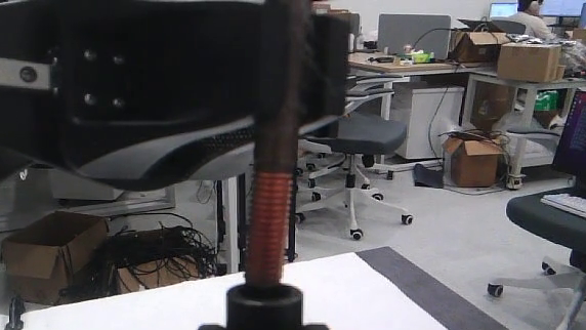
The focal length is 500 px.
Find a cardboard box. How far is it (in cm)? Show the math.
Pixel: (472, 159)
Opposite edges: (446, 160), (497, 166)
Size in the image = √((497 - 446)² + (166 - 160)²) = 51 px
Actual size ≈ 32.4 cm
Distance = focal length × actual size / size in the image = 500 × 32.4 / 51 = 317.6 cm
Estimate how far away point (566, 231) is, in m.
1.75
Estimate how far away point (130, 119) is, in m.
0.13
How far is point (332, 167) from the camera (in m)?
3.24
